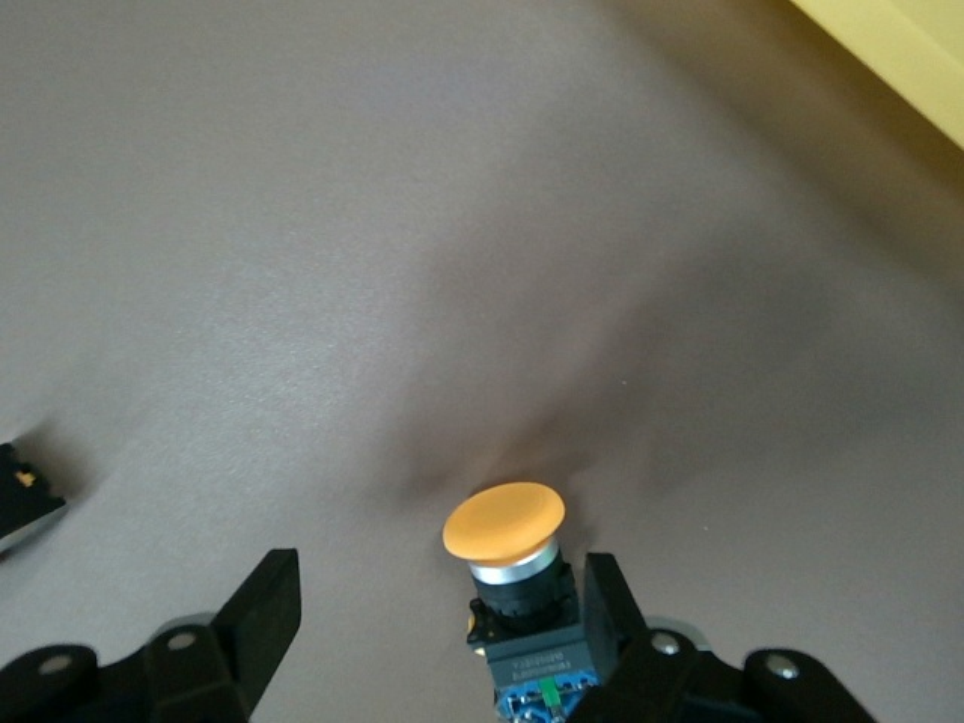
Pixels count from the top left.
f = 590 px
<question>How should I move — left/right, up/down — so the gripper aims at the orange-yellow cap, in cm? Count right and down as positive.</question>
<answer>[+1.8, -1.1]</answer>
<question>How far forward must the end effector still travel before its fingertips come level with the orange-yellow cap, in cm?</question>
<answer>1.3</answer>
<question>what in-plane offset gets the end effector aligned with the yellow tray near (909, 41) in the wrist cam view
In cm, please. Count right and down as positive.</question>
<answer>[+11.9, -14.3]</answer>
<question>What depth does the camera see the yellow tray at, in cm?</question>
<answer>14.8</answer>
